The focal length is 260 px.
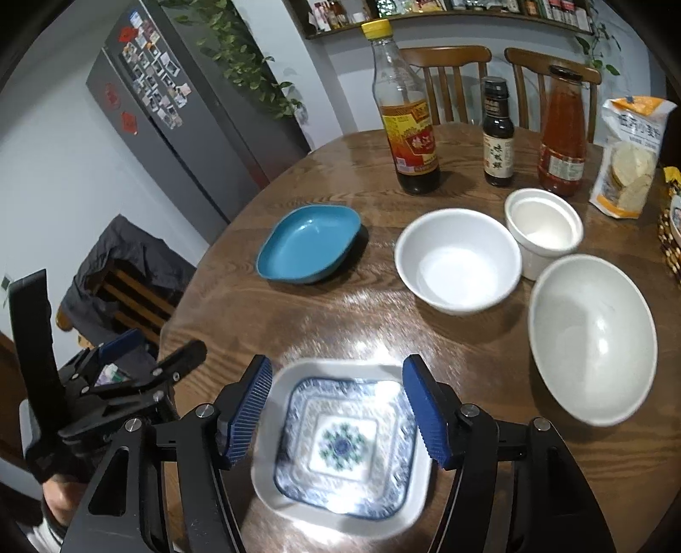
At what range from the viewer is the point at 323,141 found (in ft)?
4.20

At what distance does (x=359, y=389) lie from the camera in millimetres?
220

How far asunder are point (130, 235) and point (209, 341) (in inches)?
27.41

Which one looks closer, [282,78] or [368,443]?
[368,443]

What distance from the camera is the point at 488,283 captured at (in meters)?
0.23

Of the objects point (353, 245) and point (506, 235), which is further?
point (353, 245)

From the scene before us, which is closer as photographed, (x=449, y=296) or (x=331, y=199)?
(x=449, y=296)

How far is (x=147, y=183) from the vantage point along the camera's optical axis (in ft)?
4.30

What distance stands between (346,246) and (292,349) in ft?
0.42

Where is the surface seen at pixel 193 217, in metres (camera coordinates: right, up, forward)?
(-0.987, 0.505, 1.548)

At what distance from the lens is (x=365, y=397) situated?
0.701 feet

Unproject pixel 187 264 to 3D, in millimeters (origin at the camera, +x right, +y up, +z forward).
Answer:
(-587, 104, 901)

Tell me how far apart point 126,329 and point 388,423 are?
0.92m

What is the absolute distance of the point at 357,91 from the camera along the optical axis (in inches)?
43.06

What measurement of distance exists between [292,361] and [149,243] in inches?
32.47

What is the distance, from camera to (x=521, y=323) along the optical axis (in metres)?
0.20

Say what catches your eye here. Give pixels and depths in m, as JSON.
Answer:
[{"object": "square white blue-patterned plate", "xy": [341, 443], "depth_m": 0.196}]

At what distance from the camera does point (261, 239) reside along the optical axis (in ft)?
1.35
